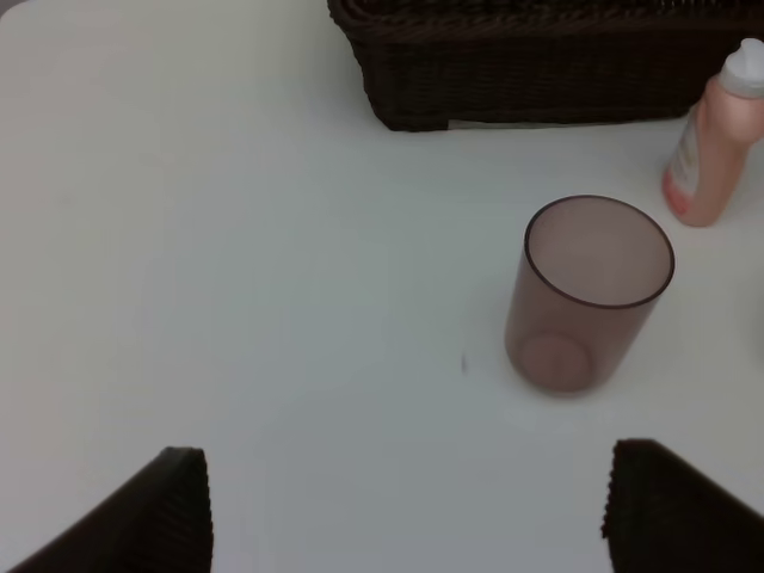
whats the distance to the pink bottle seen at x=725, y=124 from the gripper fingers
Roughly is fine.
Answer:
37 centimetres
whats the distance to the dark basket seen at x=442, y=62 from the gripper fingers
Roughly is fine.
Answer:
39 centimetres
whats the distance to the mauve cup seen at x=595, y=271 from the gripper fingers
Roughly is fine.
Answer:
28 centimetres
